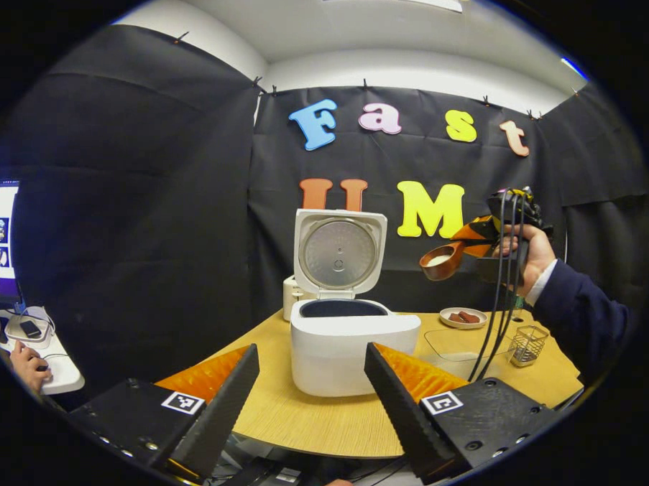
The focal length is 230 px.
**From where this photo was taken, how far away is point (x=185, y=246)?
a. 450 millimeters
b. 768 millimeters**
b.

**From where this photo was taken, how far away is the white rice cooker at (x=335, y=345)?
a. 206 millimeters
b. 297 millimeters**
b.

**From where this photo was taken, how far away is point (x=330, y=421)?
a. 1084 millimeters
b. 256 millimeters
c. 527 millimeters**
b.

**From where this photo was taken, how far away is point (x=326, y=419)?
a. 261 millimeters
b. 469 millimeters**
a.

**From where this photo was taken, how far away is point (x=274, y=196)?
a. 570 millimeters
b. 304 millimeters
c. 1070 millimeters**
c.

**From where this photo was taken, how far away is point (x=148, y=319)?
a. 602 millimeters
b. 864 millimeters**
a.

